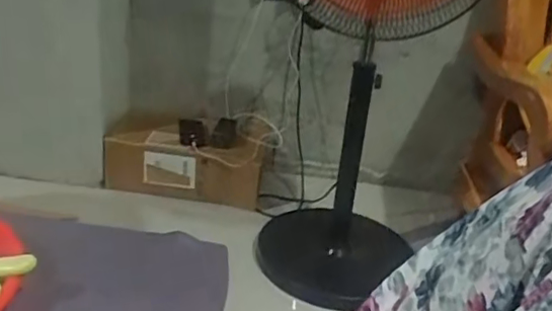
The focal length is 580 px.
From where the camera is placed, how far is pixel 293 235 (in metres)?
1.677

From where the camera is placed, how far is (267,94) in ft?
7.440

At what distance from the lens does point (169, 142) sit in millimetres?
1978

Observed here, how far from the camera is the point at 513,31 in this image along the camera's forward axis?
1.735 m

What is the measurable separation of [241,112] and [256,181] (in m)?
0.388

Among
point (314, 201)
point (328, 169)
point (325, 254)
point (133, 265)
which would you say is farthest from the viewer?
point (328, 169)

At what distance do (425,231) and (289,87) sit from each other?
2.213 feet

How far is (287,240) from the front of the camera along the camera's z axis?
1654 millimetres

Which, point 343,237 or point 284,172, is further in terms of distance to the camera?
point 284,172

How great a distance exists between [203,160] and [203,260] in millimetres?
1287

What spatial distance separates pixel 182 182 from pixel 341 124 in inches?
31.99

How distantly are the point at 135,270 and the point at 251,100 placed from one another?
168.4 cm

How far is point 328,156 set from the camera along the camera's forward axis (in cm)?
229.7

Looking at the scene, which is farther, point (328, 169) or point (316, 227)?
point (328, 169)

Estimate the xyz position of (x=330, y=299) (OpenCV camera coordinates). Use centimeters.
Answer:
(14.8, 38.9, 157.2)

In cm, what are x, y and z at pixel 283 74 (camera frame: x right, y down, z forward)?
(2.8, -32.0, 231.3)

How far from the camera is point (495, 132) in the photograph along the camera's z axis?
1818mm

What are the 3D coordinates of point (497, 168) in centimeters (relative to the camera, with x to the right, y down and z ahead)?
(67.5, 4.0, 179.0)

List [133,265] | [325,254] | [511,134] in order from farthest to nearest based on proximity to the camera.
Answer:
[511,134] > [325,254] > [133,265]

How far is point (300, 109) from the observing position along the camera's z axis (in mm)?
2142

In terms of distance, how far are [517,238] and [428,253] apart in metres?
0.068

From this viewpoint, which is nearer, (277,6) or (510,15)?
(510,15)

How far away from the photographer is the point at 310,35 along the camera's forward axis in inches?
81.78
